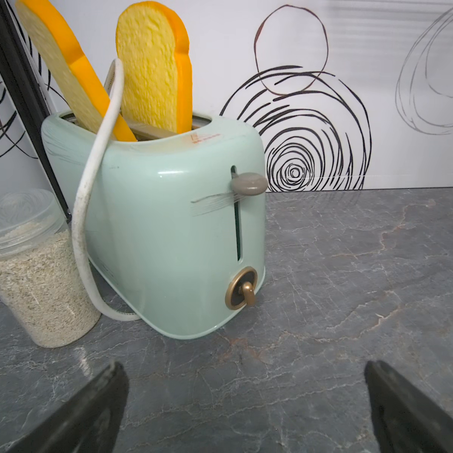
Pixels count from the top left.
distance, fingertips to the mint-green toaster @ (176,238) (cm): 10.5
